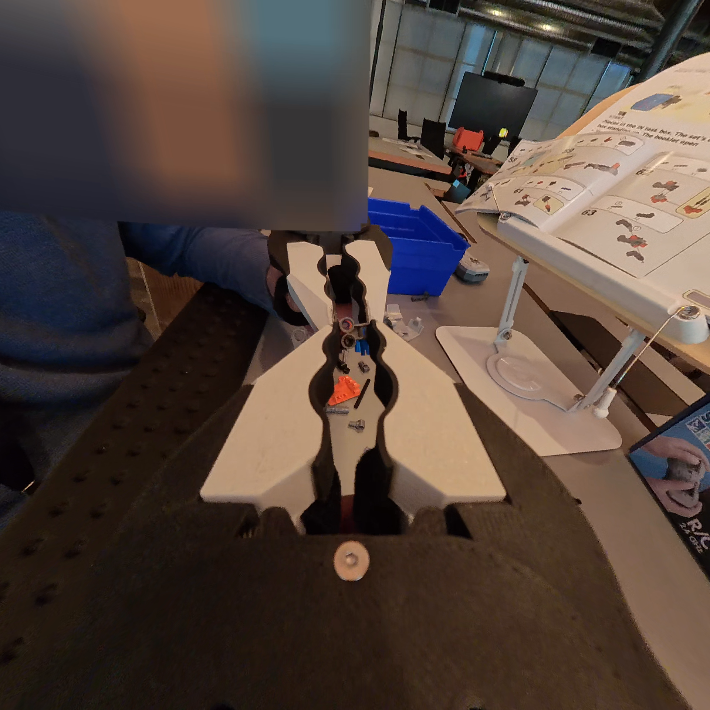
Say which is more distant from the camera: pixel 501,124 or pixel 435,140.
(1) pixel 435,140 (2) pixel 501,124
(2) pixel 501,124
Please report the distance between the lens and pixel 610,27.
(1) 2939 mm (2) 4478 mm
(2) 4478 mm
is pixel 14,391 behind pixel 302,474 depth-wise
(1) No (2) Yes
(2) Yes
